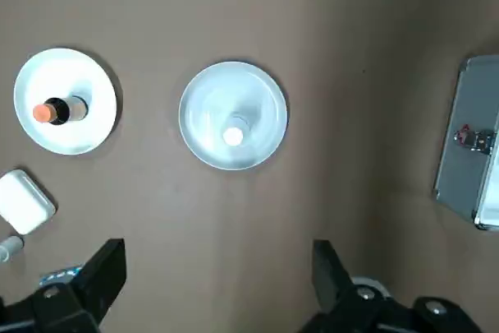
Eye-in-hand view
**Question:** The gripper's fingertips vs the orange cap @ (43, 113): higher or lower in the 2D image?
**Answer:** lower

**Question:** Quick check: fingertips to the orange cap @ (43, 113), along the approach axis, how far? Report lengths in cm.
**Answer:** 32.0 cm

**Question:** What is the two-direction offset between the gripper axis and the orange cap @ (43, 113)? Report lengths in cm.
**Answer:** left: 28.7 cm and up: 5.3 cm

